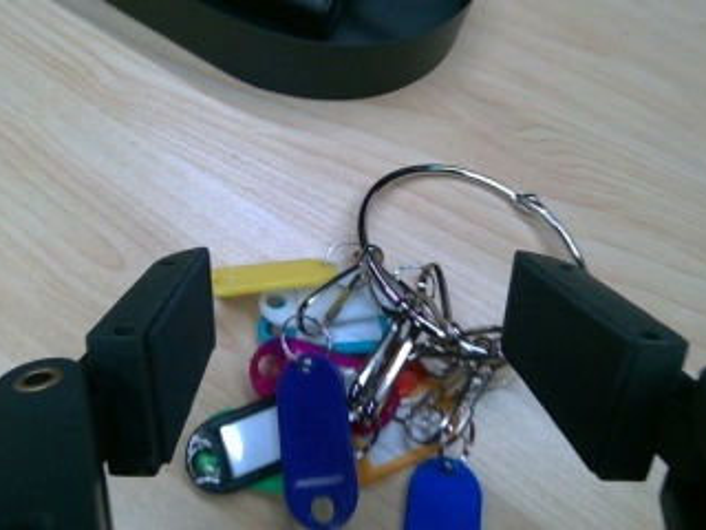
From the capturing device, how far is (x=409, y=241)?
0.187 metres

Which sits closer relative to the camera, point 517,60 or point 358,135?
point 358,135

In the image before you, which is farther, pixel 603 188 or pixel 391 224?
pixel 603 188

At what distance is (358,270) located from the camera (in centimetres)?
16.4

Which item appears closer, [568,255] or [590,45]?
[568,255]

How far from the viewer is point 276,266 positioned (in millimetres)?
161

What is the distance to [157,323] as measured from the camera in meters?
0.070

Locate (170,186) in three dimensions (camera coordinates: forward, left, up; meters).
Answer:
(0.177, 0.069, 0.030)

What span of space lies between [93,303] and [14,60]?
11.7cm

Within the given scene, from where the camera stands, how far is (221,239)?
0.565 ft

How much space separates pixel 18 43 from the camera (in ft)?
0.630

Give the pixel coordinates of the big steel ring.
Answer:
[468,204]

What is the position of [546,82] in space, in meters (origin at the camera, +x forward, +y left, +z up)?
(0.239, -0.093, 0.088)

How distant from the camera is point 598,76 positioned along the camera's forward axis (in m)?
0.248

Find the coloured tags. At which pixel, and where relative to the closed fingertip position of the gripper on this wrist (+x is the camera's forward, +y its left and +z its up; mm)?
(316, 425), offset (20, 11, -38)

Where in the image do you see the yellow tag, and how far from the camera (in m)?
(279, 274), 0.155 m

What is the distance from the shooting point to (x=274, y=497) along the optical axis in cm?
14.1

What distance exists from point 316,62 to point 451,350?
0.398 feet

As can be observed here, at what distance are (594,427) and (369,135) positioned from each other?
154mm

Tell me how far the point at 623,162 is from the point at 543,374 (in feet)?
0.570
